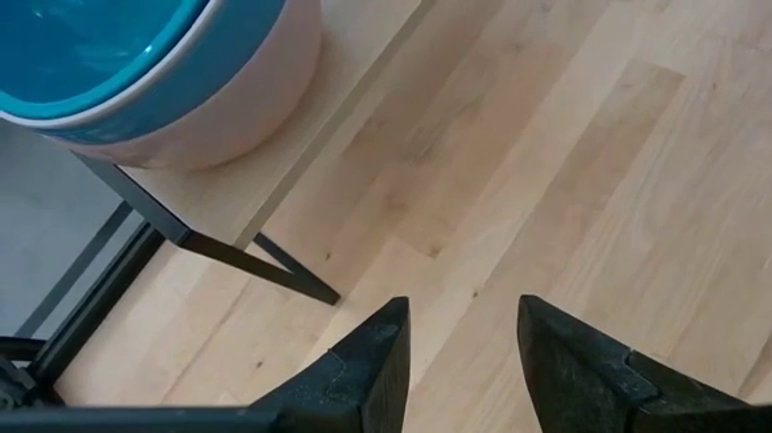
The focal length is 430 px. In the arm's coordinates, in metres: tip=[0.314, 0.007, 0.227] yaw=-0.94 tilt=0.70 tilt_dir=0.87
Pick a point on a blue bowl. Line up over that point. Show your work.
Blue bowl: pixel (82, 45)
Where the gripper would land: (505, 368)
Error right in the image ≈ -0.194 m
Error up in the image ≈ 0.148 m
Image right, in the arm's axes = (cos(yaw), sin(yaw)) = (cos(-0.94), sin(-0.94)) = (0.590, -0.808)
Image up, in the arm's axes = (-sin(yaw), cos(yaw)) = (0.808, 0.590)
Move = error right × image right + error up × image up = -0.194 × (0.590, -0.808) + 0.148 × (0.808, 0.590) = (0.005, 0.244) m
New position = tip + move = (0.314, 0.007) + (0.005, 0.244) = (0.319, 0.251) m
Length of the move = √(0.005² + 0.244²) = 0.244 m
Lined up before the move (within 0.02 m)? 0.244 ≥ 0.02, so no
